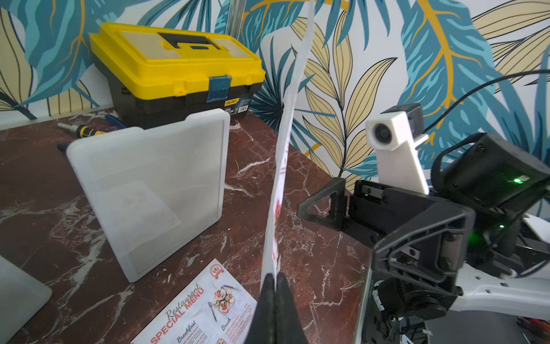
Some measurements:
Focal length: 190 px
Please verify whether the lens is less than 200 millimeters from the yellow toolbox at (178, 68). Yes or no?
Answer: No.
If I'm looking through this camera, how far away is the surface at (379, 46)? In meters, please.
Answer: 0.487 meters.
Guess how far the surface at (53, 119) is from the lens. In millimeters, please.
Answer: 425 millimeters.
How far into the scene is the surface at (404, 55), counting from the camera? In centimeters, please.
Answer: 47.0 centimeters.
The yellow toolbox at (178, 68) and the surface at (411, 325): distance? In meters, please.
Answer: 0.682 meters.
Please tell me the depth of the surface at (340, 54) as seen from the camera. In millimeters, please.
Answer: 540 millimeters.
